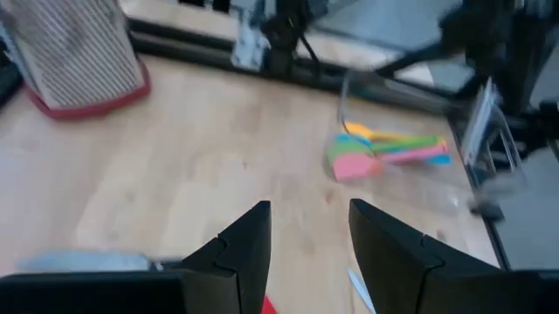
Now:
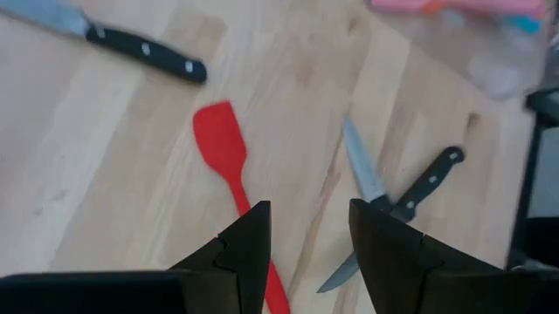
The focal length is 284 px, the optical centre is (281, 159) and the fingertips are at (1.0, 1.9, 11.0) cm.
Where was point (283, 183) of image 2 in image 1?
out of view
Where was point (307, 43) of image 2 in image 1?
[302, 221]
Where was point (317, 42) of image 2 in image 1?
[308, 219]
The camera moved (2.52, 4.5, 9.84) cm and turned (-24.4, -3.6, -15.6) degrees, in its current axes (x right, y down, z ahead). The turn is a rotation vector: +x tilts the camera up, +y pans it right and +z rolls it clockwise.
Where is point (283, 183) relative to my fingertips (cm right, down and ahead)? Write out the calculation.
Match in image 1: out of view, so can't triangulate
Depth by eye ≈ 26.0 cm
Right of the camera = (x − centre x) × depth ÷ focal length = (283 − 281) × 26.0 ÷ 284 = 0.2 cm
Down from the camera = (y − centre y) × depth ÷ focal length = (183 − 159) × 26.0 ÷ 284 = 2.2 cm
Offset = (right, down, depth) − fingertips = (0.2, 2.2, 26.0) − (1.0, 1.9, 11.0) = (-0.8, 0.3, 15.0) cm
Is that point where the fingertips would close? no
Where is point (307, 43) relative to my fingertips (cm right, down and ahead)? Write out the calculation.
Match in image 1: (302, 221)
Lens distortion: small
Without the rotation = (302, 221) rotated by (24.4, 3.6, 15.6) degrees = (319, 106)
Parallax in y = 106 − 43 = 63 px
Pixels from centre = 106 − 159 = -53 px
Depth = (focal length × move down − pixels from centre × move ahead) ÷ parallax = (284 × 4.5 − (-53) × 9.84) ÷ 63 = (1278 − (-521.52)) ÷ 63 = 1799.52 ÷ 63 = 28.6 cm
Right of the camera ≈ 2.5 cm
Down from the camera ≈ -11.9 cm
Offset = (right, down, depth) − fingertips = (2.5, -11.9, 28.6) − (1.0, 1.9, 11.0) = (1.5, -13.8, 17.6) cm
Is that point where the fingertips would close? no
